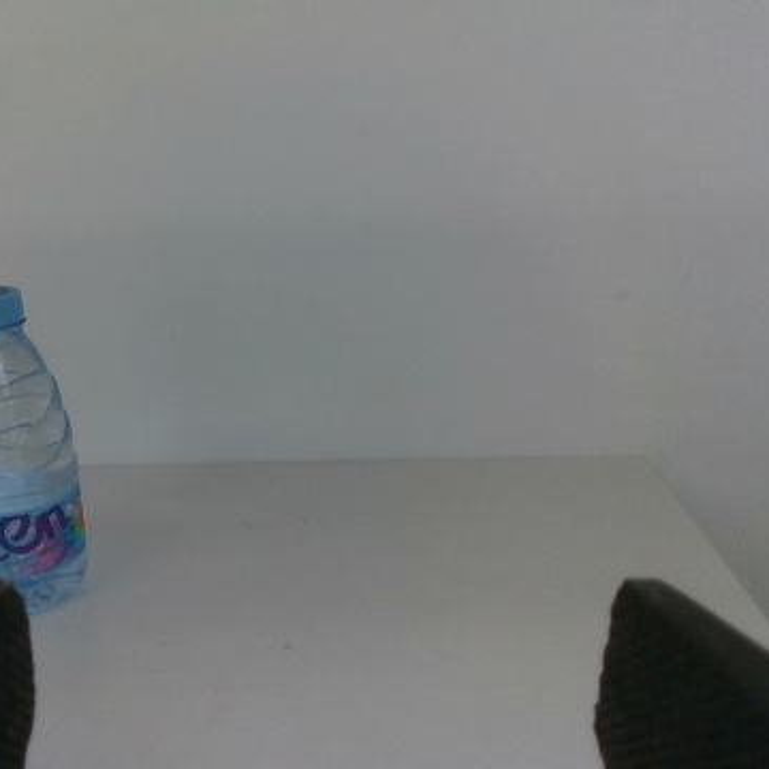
- How far is the bottle at (9, 462) displaced sideways from the gripper fingers?
A: 13.3 centimetres to the left
B: 13.3 centimetres to the right
- A
- What is the depth gap between the gripper fingertips and the bottle at (9, 462), along the approach direction only?
A: 16.2 centimetres
B: 32.4 centimetres
- B
